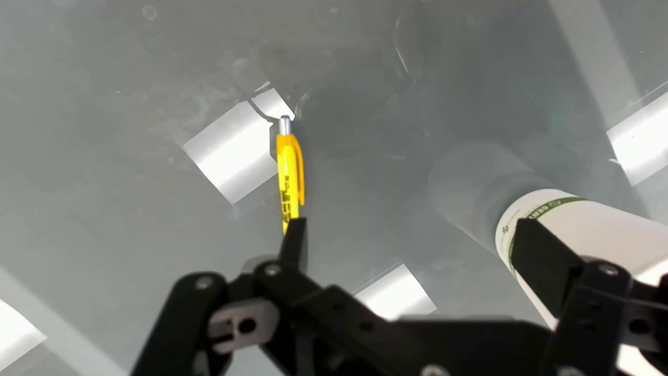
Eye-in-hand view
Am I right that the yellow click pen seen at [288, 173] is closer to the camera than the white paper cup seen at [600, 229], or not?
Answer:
no
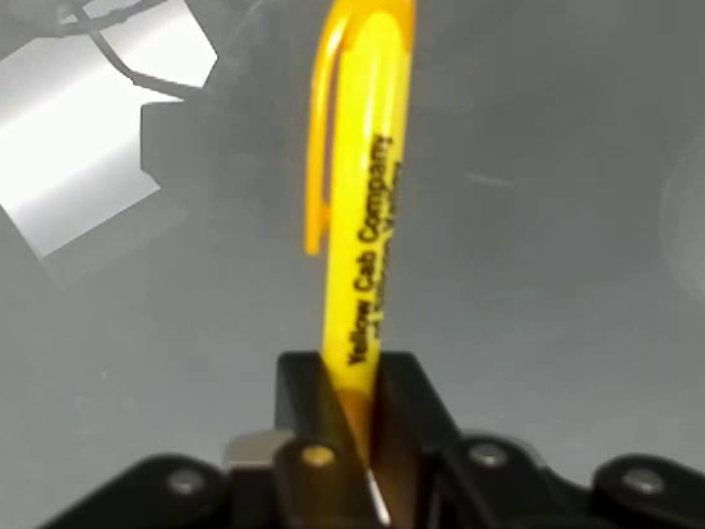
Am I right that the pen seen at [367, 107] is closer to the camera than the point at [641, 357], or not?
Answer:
yes
